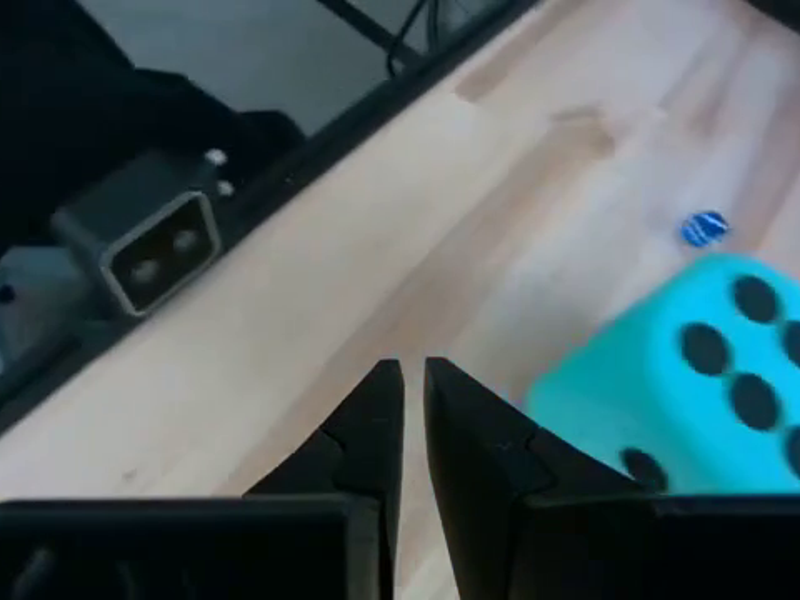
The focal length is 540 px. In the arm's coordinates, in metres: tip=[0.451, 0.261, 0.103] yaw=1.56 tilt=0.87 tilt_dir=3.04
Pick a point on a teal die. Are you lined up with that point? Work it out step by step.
Teal die: pixel (725, 397)
Where the gripper would land if lowered straight down: (371, 483)
Error right in the picture ≈ 0.092 m
Error up in the picture ≈ 0.011 m
Picture right, in the arm's axes = (cos(yaw), sin(yaw)) = (cos(1.56), sin(1.56)) = (0.011, 1.000)
Picture up, in the arm's axes = (-sin(yaw), cos(yaw)) = (-1.000, 0.011)
Move = error right × picture right + error up × picture up = 0.092 × (0.011, 1.000) + 0.011 × (-1.000, 0.011) = (-0.010, 0.092) m
New position = tip + move = (0.451, 0.261) + (-0.010, 0.092) = (0.441, 0.353) m
Distance to move = √((-0.010)² + 0.092²) = 0.093 m
Lined up (within 0.02 m)? 0.093 ≥ 0.02, so no
